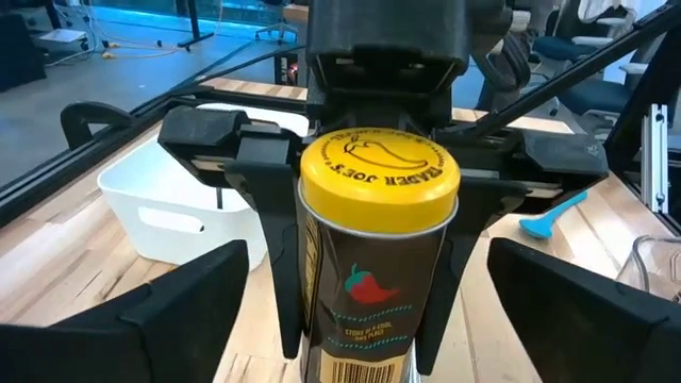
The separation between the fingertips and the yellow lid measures 2.9 cm.
